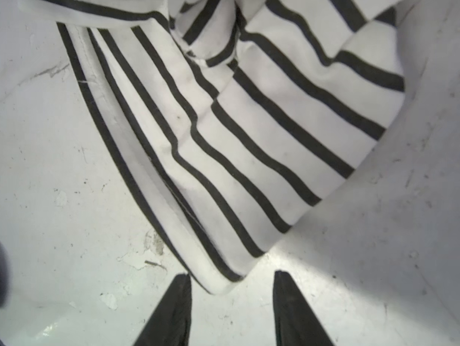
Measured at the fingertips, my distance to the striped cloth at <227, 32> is 101 mm.
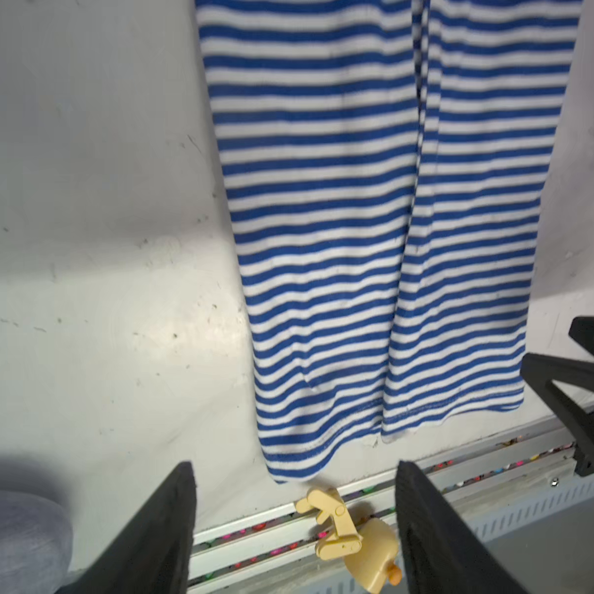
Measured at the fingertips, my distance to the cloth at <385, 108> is 152 mm.
